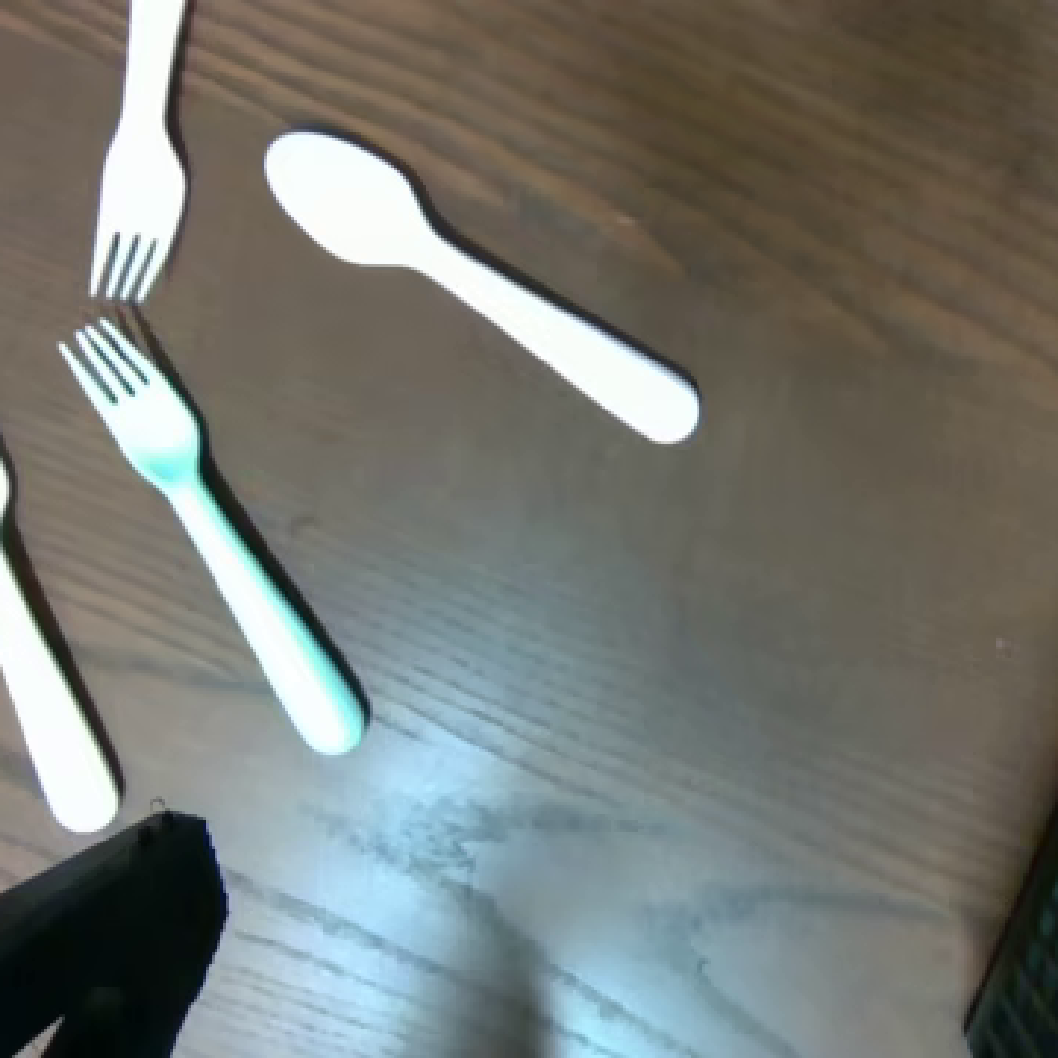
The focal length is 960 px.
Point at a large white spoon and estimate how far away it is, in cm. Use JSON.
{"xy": [345, 195], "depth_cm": 31.1}
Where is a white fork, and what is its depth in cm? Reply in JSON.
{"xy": [151, 421], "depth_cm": 31.5}
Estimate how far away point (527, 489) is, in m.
0.32
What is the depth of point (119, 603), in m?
0.32
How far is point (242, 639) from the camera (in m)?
0.33
